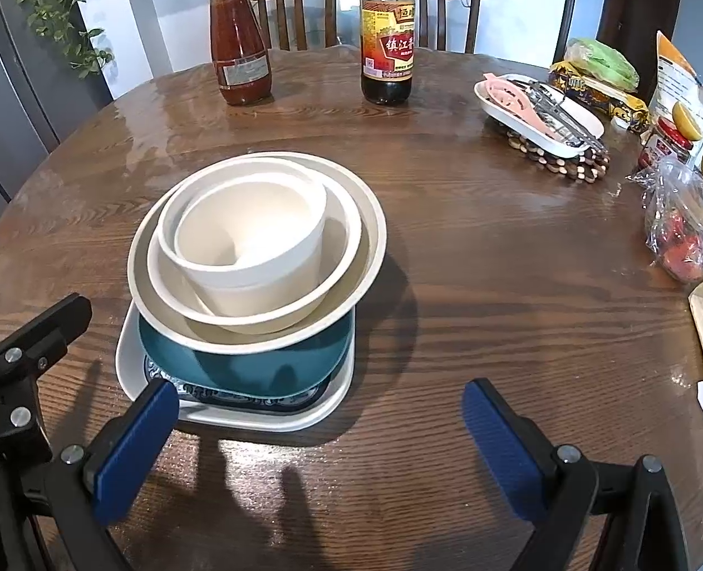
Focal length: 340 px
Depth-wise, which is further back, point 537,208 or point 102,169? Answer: point 102,169
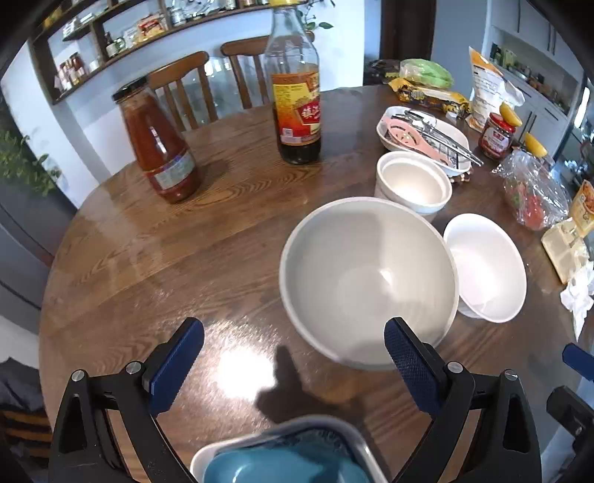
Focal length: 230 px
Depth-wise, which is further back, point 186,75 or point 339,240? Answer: point 186,75
